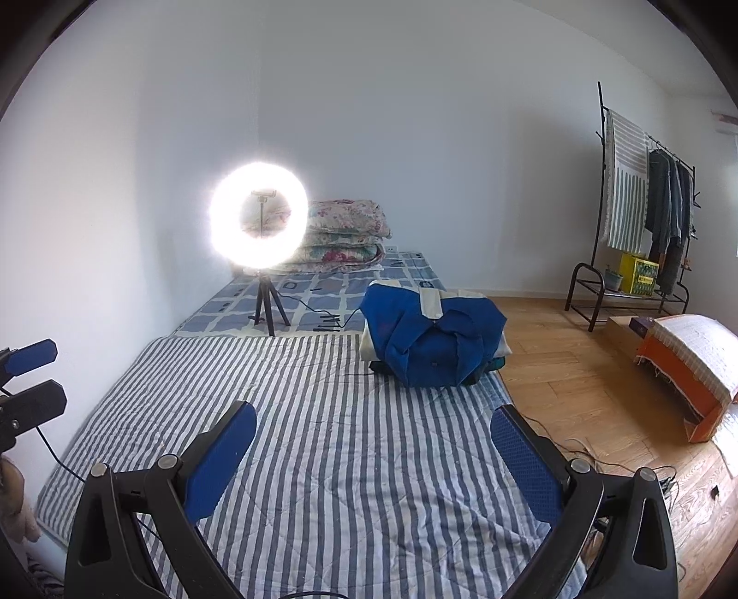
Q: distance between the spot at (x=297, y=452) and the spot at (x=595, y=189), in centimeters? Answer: 229.7
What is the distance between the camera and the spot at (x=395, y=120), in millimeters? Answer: 1371
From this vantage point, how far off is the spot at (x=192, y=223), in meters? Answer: 0.937
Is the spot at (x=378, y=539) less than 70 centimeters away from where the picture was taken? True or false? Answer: true
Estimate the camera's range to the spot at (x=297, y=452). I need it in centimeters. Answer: 44.3
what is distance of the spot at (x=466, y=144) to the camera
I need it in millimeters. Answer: 1407
